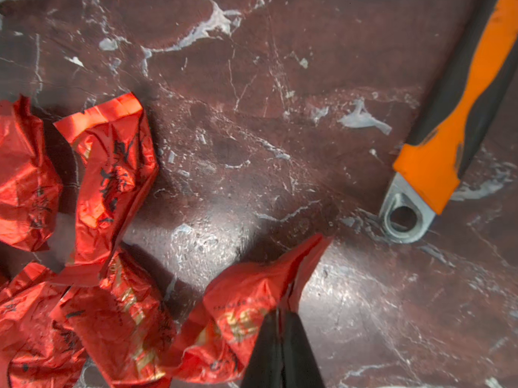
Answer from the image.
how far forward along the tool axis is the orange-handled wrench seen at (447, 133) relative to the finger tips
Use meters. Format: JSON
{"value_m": 0.046}
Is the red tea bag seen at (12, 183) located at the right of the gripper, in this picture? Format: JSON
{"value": false}
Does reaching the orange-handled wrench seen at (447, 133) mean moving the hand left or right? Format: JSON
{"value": "right"}
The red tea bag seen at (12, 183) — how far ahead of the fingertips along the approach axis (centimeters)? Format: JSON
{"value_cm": 6.8}
